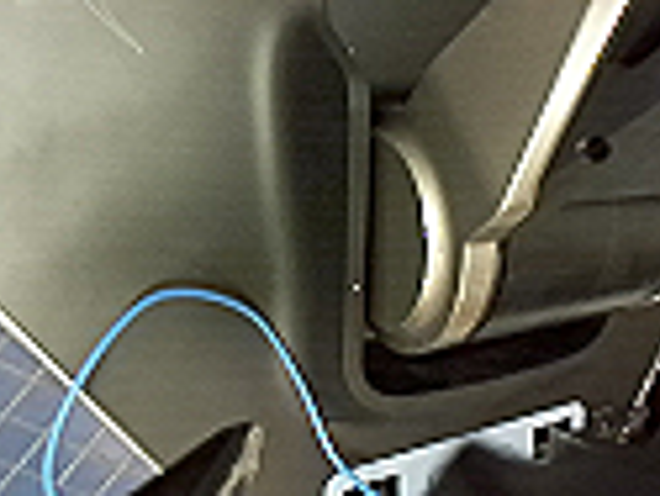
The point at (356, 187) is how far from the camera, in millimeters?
From where the picture was taken, the point at (356, 187) is about 232 mm away.
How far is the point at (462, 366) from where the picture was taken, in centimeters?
The point at (462, 366) lies at roughly 31.5 cm from the camera.
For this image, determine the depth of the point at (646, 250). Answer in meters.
The camera is separated from the point at (646, 250) by 0.234 m.
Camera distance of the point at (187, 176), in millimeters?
The camera sees the point at (187, 176) at a depth of 239 mm.
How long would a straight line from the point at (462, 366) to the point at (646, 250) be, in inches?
The straight-line distance between the point at (462, 366) and the point at (646, 250) is 5.1 in.
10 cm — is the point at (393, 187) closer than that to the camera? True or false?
false
